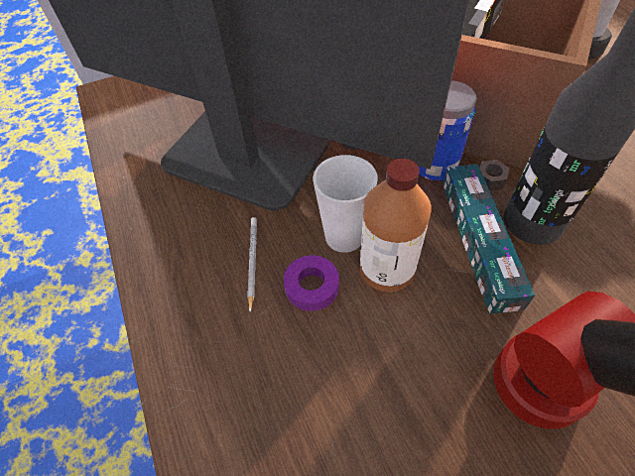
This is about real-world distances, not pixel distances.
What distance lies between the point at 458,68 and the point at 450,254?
23.8 cm

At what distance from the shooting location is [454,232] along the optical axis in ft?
1.933

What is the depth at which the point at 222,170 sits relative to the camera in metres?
0.659

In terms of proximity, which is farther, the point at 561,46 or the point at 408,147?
the point at 561,46

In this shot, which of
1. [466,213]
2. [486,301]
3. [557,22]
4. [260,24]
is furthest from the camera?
[557,22]

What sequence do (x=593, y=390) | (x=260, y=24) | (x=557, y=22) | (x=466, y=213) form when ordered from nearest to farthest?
(x=593, y=390)
(x=260, y=24)
(x=466, y=213)
(x=557, y=22)

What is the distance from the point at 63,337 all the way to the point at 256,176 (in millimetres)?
875

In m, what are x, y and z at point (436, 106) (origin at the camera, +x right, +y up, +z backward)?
(0.124, 0.138, -0.472)

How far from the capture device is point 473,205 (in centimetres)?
56.6

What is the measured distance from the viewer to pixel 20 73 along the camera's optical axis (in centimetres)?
190.6

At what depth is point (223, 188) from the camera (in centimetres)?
63.8

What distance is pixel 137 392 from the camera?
110.0cm

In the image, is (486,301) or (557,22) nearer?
(486,301)

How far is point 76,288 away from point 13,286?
0.190 meters

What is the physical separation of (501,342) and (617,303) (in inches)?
5.73

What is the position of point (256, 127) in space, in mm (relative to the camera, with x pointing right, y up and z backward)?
(-96, 175, -711)

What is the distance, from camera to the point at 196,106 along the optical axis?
2.502 feet

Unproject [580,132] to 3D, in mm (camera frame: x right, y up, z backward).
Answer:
(254, 102, -432)

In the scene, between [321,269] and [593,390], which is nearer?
[593,390]

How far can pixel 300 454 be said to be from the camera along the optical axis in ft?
1.453

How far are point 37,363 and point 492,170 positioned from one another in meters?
1.174

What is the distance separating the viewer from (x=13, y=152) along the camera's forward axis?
63.88 inches

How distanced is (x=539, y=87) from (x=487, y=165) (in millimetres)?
119
